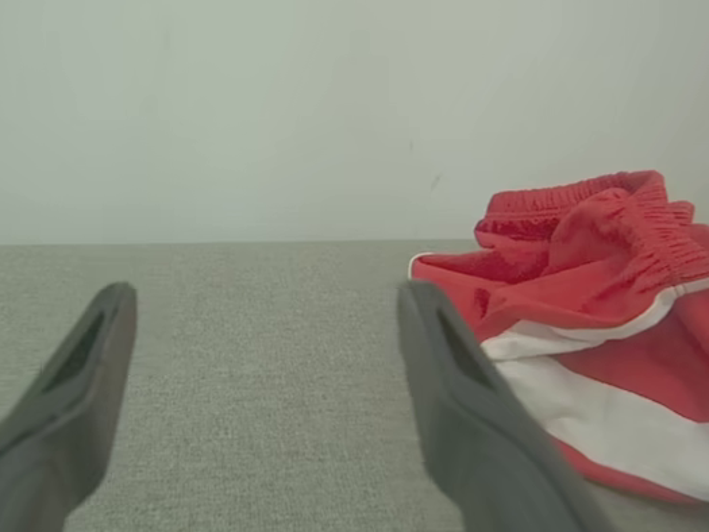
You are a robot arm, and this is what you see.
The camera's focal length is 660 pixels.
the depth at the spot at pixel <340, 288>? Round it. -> 42 centimeters
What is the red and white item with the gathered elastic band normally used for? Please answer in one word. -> Wearing
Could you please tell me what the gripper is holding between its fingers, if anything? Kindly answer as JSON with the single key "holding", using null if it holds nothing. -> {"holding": null}
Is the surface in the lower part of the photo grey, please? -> Yes, it's grey.
